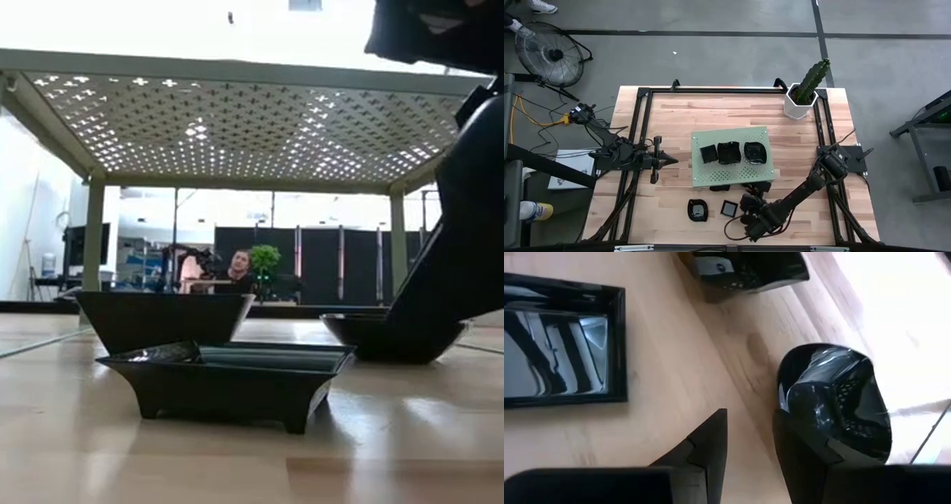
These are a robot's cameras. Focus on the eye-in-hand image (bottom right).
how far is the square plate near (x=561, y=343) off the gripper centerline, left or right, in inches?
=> From here, 3.6 inches to the left.
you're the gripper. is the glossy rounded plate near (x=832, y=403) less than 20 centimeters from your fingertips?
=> yes
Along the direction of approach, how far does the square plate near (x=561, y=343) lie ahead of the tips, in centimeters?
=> 0.9 centimeters from the fingertips.
